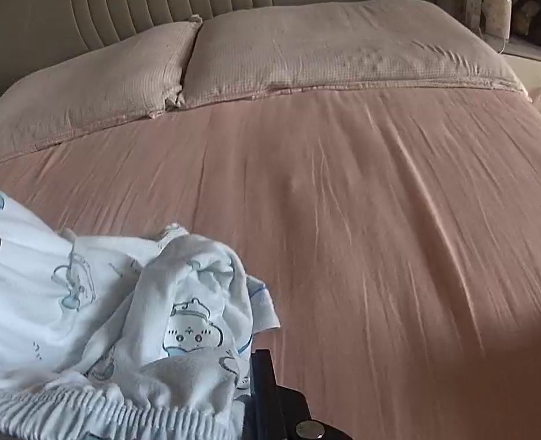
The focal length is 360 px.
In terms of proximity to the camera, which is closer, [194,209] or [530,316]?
[530,316]

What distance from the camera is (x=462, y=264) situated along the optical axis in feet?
1.11

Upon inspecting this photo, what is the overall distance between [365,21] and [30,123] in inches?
31.00

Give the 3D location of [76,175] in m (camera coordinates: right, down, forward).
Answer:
(-0.337, -0.088, 0.564)

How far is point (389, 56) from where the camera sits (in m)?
0.61

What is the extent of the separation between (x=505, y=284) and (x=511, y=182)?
0.18m

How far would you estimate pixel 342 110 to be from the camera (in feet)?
1.88

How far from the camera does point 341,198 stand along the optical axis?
1.406ft

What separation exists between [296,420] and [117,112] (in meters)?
0.65

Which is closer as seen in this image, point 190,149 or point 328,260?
point 328,260

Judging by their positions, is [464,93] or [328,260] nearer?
[328,260]

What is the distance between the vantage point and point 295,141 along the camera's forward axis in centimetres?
52.8

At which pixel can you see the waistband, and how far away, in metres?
(148, 437), 0.069 metres

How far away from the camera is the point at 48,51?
79.0 centimetres

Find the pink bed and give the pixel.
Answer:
[414,224]

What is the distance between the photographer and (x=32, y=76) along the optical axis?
831mm

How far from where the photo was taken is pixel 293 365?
0.29m

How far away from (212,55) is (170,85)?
11.6cm

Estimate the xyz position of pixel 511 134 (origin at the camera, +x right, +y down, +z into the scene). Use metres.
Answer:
(0.399, -0.154, 0.488)
